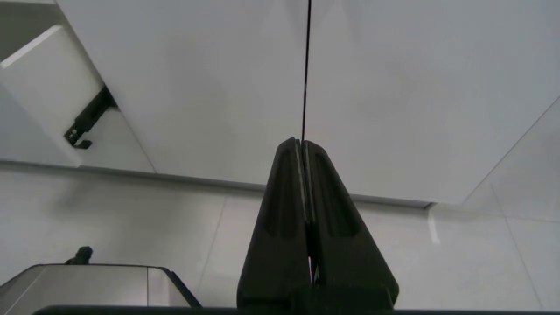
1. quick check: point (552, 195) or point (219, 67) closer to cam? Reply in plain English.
Going with point (219, 67).
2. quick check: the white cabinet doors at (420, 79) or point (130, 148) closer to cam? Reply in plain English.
Going with the white cabinet doors at (420, 79).
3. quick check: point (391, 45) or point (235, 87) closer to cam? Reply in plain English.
Going with point (391, 45).
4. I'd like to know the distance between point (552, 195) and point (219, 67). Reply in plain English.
About 104.0 cm.
